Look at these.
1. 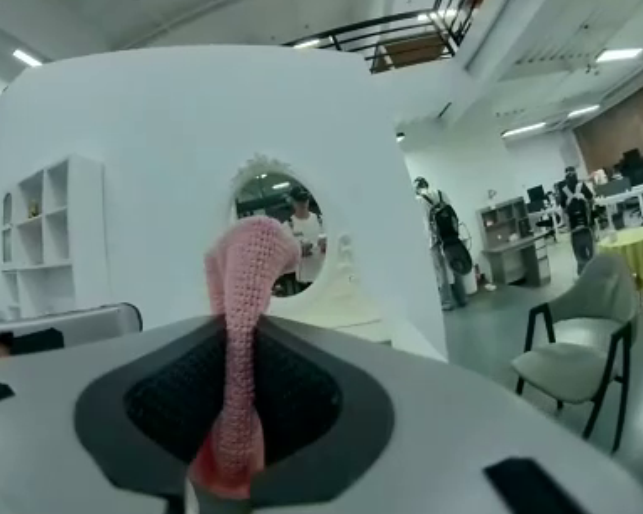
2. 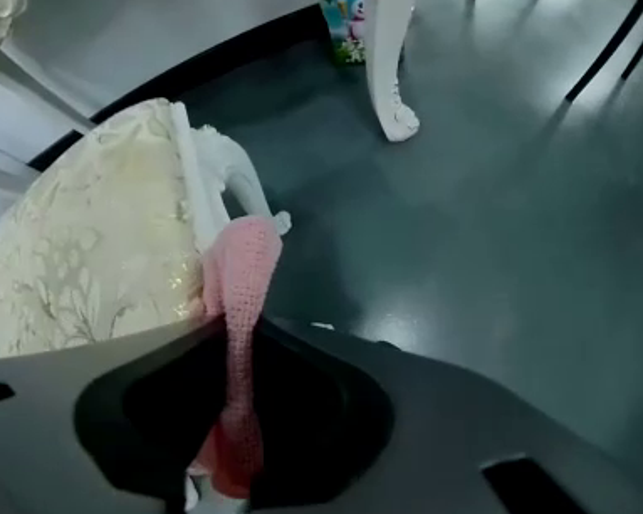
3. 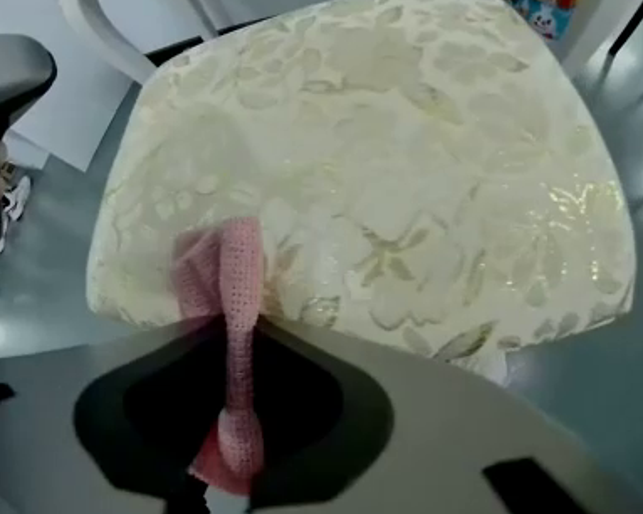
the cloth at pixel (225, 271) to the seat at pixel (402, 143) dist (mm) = 95
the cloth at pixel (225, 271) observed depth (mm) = 103
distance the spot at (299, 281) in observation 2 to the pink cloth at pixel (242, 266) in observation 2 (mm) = 408
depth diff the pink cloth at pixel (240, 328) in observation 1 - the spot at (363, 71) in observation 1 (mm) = -980
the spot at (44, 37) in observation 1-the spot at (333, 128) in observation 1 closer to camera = spot at (333, 128) in observation 1
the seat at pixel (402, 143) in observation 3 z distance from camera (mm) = 107
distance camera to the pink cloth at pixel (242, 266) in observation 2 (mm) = 104
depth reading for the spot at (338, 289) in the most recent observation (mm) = 103
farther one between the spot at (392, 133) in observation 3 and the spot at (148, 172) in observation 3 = spot at (148, 172) in observation 3
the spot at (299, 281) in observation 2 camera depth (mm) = 510
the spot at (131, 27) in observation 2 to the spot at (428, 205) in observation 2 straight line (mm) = 863
